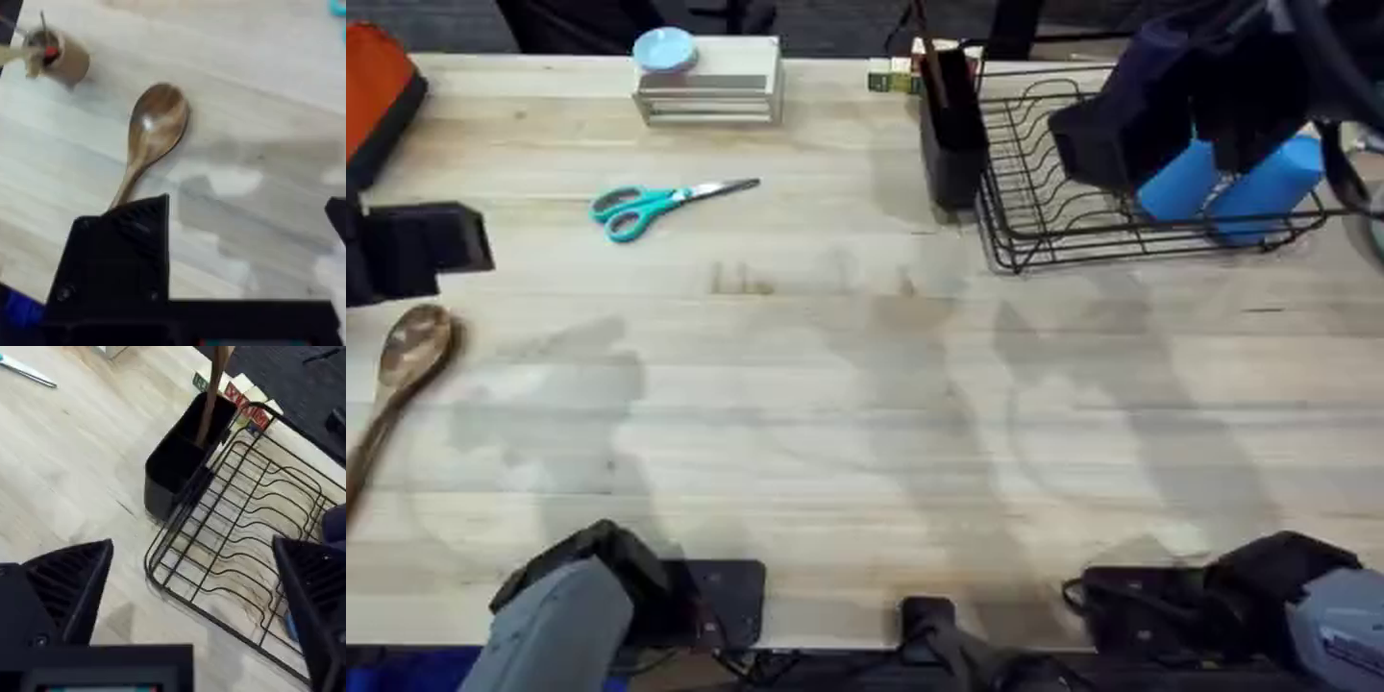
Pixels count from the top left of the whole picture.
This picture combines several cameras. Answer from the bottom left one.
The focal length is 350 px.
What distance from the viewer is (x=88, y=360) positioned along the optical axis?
0.572m

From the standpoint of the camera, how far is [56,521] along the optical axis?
1.575 ft

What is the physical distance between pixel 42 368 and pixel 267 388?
1.493 m

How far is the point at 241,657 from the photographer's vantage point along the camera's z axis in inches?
18.55

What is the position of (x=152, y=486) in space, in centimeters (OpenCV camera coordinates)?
(-2.3, -3.7, 39.9)

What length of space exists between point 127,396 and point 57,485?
187 mm

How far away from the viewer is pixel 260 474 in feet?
1.868

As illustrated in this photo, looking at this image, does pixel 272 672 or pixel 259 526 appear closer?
pixel 272 672

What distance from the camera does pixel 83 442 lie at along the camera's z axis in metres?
0.525

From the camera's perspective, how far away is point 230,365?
70.72 inches

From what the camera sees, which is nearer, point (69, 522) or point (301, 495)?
point (69, 522)

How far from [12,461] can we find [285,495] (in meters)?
0.414

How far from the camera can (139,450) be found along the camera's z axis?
1.769 ft

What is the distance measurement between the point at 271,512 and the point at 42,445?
0.358 m

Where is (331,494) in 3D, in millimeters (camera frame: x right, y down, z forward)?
(268, -42, 584)

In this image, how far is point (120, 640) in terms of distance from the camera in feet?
1.477

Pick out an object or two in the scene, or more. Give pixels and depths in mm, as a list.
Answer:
- rack (250,528): 536 mm

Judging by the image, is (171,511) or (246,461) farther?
(246,461)
